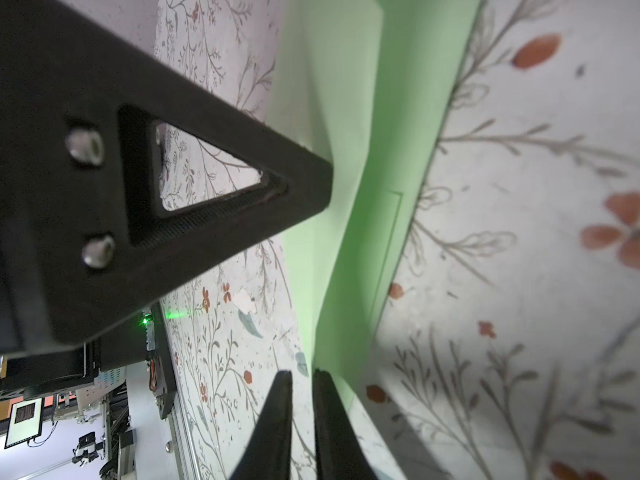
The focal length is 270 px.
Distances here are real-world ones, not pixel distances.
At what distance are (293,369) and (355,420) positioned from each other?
0.124 ft

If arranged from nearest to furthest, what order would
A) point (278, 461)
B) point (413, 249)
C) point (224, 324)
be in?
point (278, 461) < point (413, 249) < point (224, 324)

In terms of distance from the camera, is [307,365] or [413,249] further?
[307,365]

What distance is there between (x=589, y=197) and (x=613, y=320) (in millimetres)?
22

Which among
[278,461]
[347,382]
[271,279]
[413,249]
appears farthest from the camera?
[271,279]

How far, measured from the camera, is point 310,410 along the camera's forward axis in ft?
0.40

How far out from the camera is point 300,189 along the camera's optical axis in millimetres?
82

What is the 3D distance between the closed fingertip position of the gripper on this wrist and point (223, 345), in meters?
0.12

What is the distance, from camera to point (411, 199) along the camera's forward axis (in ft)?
0.27

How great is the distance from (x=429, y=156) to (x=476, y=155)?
0.01 meters

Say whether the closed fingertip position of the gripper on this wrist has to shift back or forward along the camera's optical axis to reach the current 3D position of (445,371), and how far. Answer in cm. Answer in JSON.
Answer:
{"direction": "back", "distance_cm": 1.9}

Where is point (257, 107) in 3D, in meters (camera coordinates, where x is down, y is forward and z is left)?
(-0.070, 0.149, 0.036)

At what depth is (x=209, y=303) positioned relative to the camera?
214 millimetres

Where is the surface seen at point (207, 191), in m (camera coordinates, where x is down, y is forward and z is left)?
(-0.037, 0.213, 0.093)

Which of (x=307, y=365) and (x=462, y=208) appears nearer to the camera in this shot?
(x=462, y=208)

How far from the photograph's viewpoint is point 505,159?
0.212 feet

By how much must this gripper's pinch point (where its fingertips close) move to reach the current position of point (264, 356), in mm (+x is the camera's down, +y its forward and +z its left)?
(12, 54, 24)

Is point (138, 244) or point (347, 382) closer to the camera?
point (138, 244)

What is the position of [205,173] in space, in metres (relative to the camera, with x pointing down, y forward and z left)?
(-0.052, 0.215, 0.094)

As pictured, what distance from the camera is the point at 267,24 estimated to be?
14.0 centimetres

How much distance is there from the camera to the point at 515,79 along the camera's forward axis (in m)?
0.06

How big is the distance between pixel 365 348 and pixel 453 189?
0.185ft

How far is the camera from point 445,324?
76 mm

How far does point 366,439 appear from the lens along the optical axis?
0.320 ft

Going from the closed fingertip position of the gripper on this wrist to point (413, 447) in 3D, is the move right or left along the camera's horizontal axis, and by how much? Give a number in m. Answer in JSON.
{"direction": "right", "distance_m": 0.035}

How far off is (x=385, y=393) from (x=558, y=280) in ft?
0.19

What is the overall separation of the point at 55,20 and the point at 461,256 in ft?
0.31
